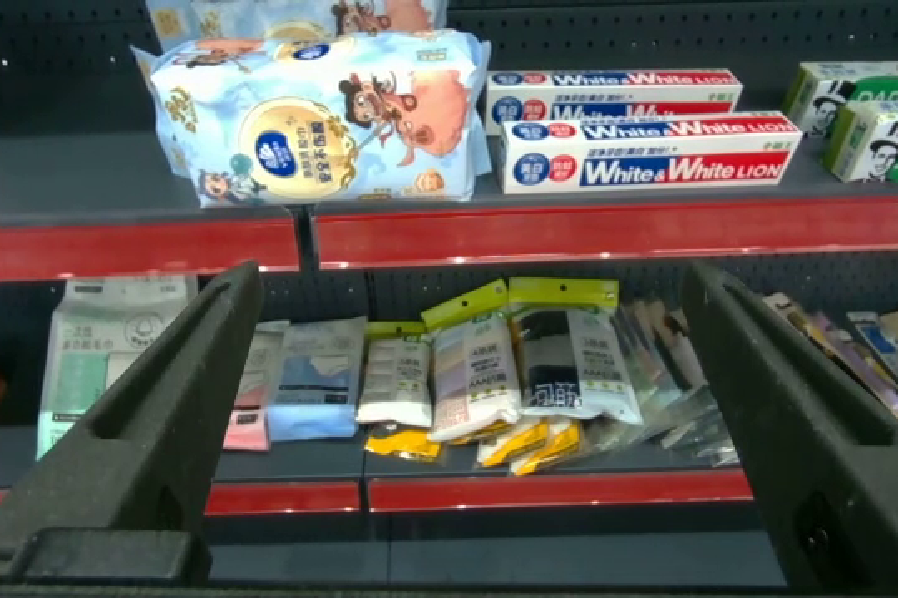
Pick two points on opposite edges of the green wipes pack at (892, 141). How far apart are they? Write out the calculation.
Physical span ≈ 5.8 cm
Endpoints: (892, 102), (892, 180)
Apparent span = 180 − 102 = 78 px
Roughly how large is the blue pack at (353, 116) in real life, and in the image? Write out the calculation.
Physical span ≈ 20.1 cm
Endpoints: (173, 122), (475, 113)
Apparent span = √((475 − 173)² + (122 − 113)²) = 302 px
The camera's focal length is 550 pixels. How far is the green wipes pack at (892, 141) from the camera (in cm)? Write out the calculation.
Depth = focal length × physical span ÷ apparent span = 550 × 5.8 ÷ 78 = 40.9 cm
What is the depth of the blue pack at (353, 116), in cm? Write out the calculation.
Depth = focal length × physical span ÷ apparent span = 550 × 20.1 ÷ 302 = 36.6 cm
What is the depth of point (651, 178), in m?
0.41
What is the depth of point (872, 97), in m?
0.45
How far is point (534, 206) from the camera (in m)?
0.40
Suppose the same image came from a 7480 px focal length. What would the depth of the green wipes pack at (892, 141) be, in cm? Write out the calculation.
Depth = focal length × physical span ÷ apparent span = 7480 × 5.8 ÷ 78 = 556.2 cm
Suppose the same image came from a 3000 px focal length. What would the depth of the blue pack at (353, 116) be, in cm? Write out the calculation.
Depth = focal length × physical span ÷ apparent span = 3000 × 20.1 ÷ 302 = 199.7 cm
